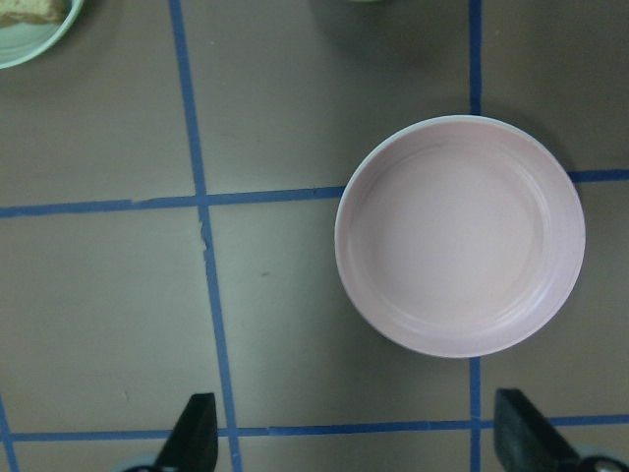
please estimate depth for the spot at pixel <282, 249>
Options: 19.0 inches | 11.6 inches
19.0 inches
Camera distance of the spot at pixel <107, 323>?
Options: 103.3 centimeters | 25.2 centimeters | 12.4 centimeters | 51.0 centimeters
51.0 centimeters
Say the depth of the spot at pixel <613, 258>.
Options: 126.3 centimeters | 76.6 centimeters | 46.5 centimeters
46.5 centimeters
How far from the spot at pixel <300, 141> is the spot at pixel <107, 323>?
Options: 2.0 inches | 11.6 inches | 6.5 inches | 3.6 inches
11.6 inches
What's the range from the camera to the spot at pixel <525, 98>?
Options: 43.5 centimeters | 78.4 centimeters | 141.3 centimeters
43.5 centimeters
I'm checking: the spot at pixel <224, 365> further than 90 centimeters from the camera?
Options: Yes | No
No
